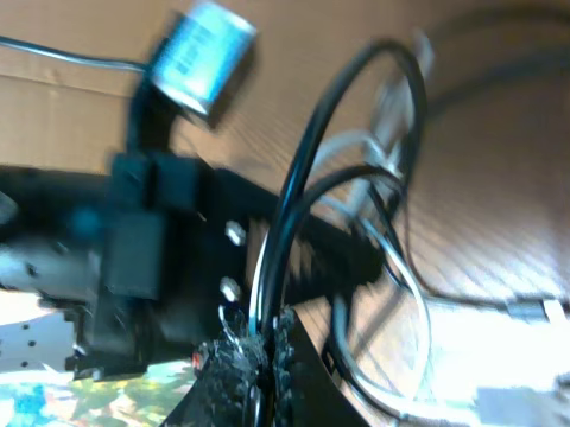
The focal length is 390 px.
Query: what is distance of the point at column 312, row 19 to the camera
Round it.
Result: That's 35 cm.
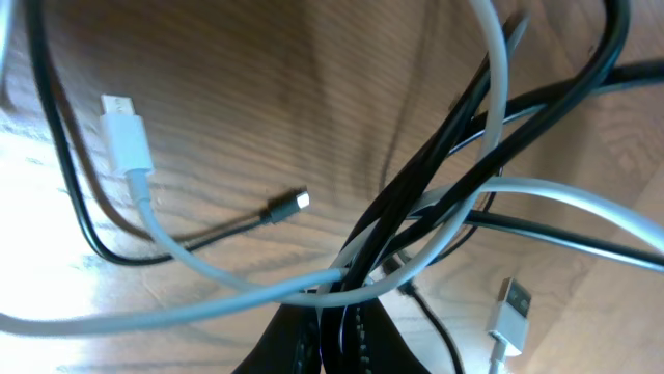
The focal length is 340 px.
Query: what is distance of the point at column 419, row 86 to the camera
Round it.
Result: That's 20 cm.
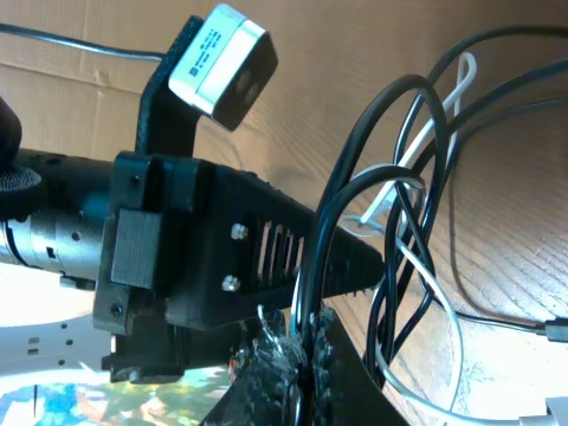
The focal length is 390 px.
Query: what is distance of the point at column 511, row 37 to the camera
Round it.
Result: That's 22 cm.
